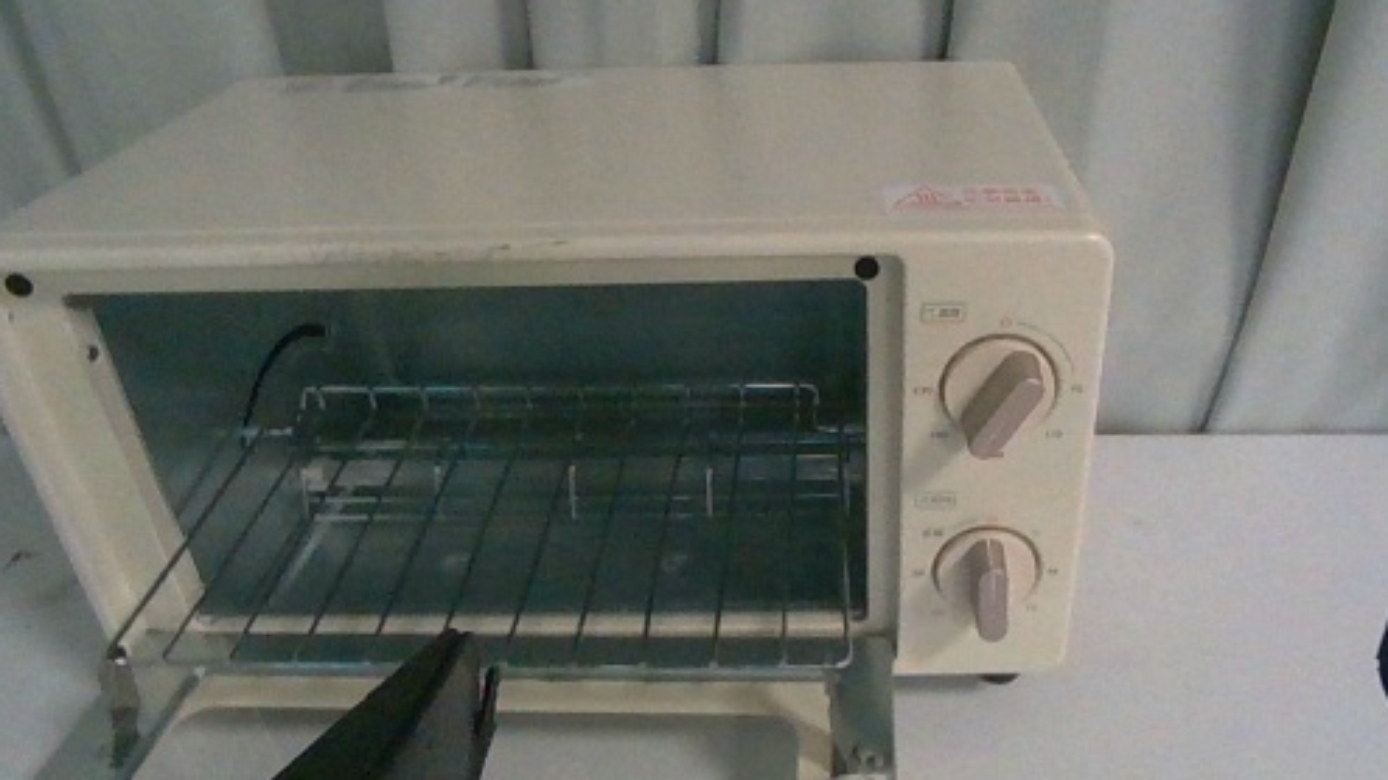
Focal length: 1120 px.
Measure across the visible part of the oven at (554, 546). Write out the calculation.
Real size ≈ 34.2 cm
Edge pixels: (58, 526), (1075, 568)
Size in pixels = √((1075 - 58)² + (568 - 526)²) = 1018 px
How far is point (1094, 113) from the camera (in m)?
0.485
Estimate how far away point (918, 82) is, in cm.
45.3
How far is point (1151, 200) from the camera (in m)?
0.512
